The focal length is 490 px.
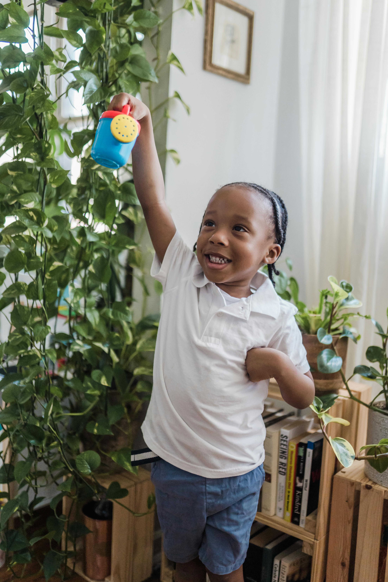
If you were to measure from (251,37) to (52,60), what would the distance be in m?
0.72

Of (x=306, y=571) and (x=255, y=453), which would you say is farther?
(x=306, y=571)

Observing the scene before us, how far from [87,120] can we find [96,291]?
0.46 meters

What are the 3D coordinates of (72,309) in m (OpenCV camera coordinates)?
(-0.31, 0.05, 1.27)

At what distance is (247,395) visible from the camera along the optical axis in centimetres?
93

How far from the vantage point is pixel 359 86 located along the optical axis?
1.40 meters

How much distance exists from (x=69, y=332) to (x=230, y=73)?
899mm

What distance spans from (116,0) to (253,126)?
555mm

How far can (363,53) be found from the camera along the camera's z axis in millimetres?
1377

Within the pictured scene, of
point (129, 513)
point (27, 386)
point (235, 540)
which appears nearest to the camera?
point (235, 540)

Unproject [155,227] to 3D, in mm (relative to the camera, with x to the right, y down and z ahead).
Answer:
(-79, -131, 1006)

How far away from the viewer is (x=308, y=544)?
3.89ft

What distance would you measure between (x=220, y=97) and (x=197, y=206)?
13.3 inches

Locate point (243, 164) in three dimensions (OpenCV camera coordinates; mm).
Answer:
(160, -408, 1576)

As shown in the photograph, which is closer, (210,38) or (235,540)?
(235,540)

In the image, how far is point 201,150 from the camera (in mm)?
1447

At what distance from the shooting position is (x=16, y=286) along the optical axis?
1129mm

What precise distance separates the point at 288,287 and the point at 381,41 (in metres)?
0.76

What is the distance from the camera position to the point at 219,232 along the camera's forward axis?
888 mm

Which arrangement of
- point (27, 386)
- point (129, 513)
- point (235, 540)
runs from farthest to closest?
1. point (129, 513)
2. point (27, 386)
3. point (235, 540)

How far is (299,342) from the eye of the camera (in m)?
0.98

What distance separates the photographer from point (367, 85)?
1347mm

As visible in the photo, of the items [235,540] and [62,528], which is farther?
[62,528]
